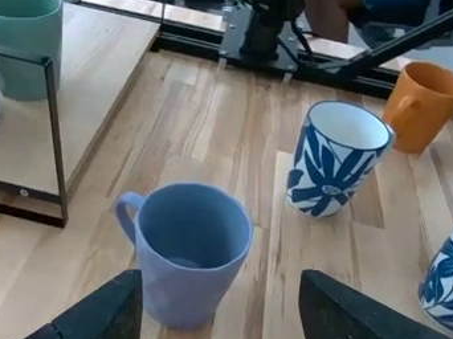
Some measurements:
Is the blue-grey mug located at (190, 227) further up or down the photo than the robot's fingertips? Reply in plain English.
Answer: In the photo, the blue-grey mug located at (190, 227) appears further up.
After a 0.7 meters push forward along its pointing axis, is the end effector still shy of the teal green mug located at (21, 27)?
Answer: no
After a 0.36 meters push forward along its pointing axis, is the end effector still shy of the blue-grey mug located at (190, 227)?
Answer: no
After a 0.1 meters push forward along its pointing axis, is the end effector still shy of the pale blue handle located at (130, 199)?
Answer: yes
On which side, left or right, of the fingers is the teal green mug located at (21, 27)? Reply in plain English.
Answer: Left, as far as I can tell.
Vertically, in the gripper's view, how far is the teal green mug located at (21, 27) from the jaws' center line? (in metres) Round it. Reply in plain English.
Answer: It's 0.09 meters up.
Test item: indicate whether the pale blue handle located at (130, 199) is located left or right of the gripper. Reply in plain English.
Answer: The pale blue handle located at (130, 199)? left.
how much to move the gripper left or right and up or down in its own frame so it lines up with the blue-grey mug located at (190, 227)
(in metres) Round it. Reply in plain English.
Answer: The sideways and vertical offset from the gripper's axis to the blue-grey mug located at (190, 227) is 0.01 meters left and 0.08 meters down.
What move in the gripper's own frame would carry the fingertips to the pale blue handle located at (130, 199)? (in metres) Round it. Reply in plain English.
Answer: It's 0.06 meters left, 0.05 meters down and 0.24 meters forward.
